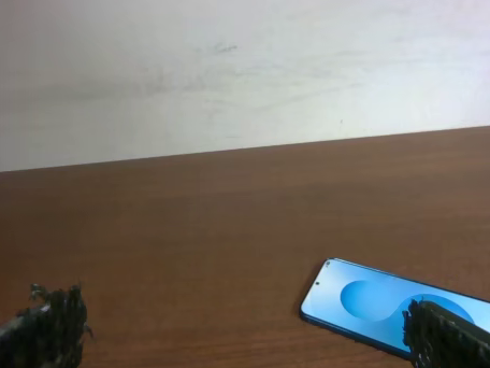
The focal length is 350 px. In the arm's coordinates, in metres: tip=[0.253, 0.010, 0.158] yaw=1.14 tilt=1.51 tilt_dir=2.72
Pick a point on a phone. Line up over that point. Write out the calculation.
Phone: pixel (357, 299)
Where the gripper would land: below the picture
Error right in the picture ≈ 0.073 m
Error up in the picture ≈ 0.152 m
Picture right, in the arm's axes = (cos(yaw), sin(yaw)) = (cos(1.14), sin(1.14)) = (0.418, 0.909)
Picture up, in the arm's axes = (-sin(yaw), cos(yaw)) = (-0.909, 0.418)
Move = error right · picture right + error up · picture up = 0.073 · (0.418, 0.909) + 0.152 · (-0.909, 0.418) = (-0.108, 0.130) m
Goal = tip + move = (0.253, 0.010) + (-0.108, 0.130) = (0.145, 0.140) m
Distance to move = √((-0.108)² + 0.130²) = 0.169 m
Lined up to begin with (within 0.02 m)? 0.169 ≥ 0.02, so no
